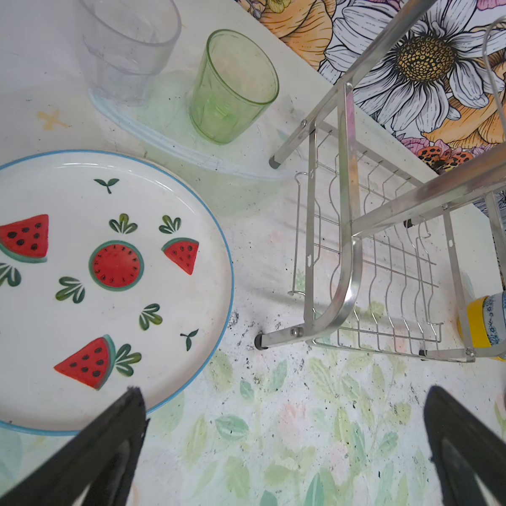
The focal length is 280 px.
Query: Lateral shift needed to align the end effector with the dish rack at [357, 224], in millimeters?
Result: right by 56
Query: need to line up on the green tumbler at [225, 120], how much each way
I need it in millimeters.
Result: left by 63 and up by 61
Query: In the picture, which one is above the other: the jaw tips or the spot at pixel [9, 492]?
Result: the jaw tips
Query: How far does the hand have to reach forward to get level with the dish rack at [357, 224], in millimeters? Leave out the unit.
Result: 138
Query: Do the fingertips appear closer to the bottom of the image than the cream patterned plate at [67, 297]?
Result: yes
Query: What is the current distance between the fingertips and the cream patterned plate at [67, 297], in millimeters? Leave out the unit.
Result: 206
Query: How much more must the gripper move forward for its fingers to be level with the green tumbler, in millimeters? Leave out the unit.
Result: 276
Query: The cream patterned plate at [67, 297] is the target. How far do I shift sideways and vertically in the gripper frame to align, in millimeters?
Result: left by 164 and down by 44
